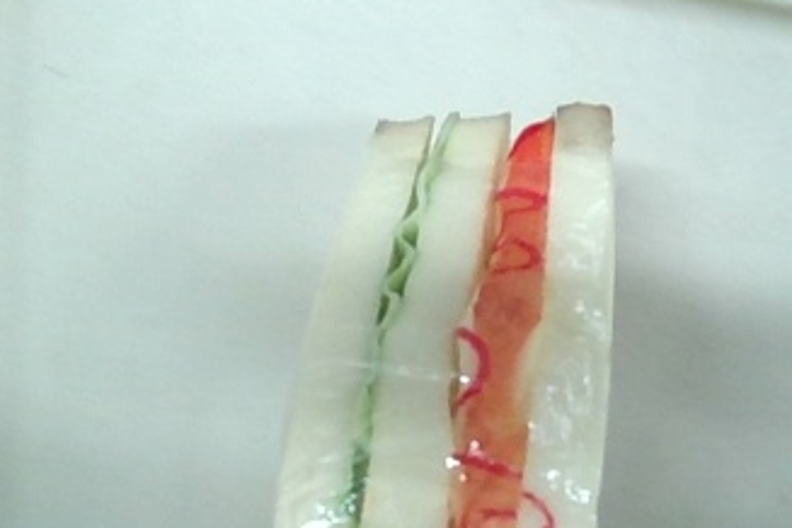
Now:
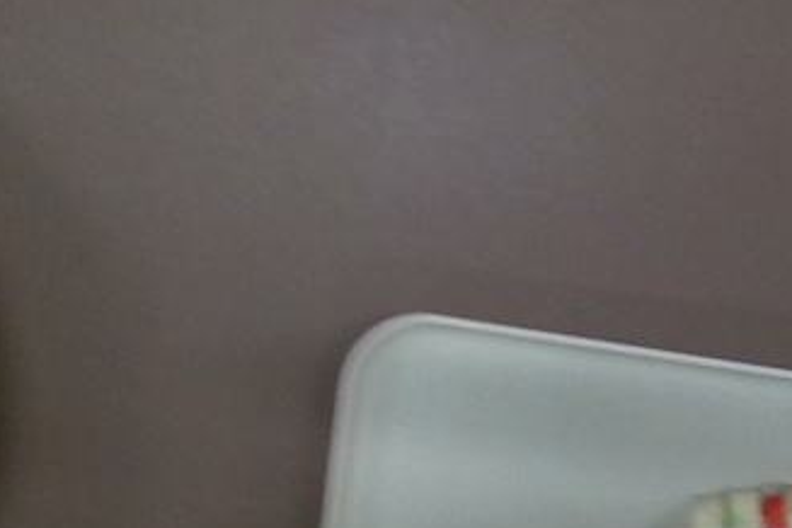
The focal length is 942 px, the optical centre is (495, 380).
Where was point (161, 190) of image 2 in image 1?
out of view
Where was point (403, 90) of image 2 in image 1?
out of view
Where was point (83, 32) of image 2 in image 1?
out of view
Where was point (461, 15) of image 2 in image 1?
out of view
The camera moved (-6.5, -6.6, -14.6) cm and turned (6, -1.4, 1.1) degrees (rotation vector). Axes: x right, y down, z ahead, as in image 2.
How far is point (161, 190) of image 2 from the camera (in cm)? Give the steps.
In image 1: out of view, so can't triangulate
Depth by eye ≈ 37.6 cm
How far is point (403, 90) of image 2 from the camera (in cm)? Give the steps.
In image 1: out of view, so can't triangulate
Depth by eye ≈ 36.8 cm
